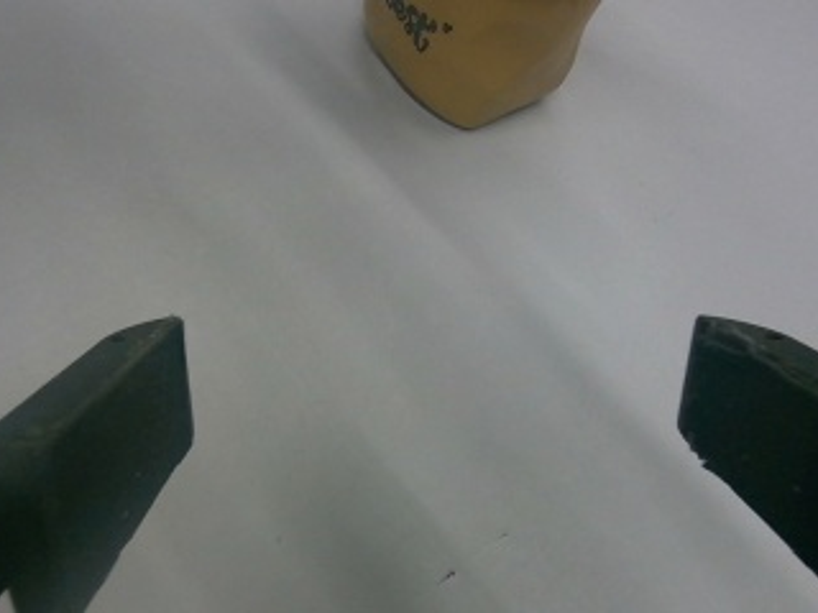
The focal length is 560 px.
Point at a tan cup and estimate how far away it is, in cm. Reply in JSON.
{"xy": [479, 54], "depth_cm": 18.0}
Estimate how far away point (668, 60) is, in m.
0.25
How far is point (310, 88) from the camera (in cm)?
21.0
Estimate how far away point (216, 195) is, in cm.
18.4
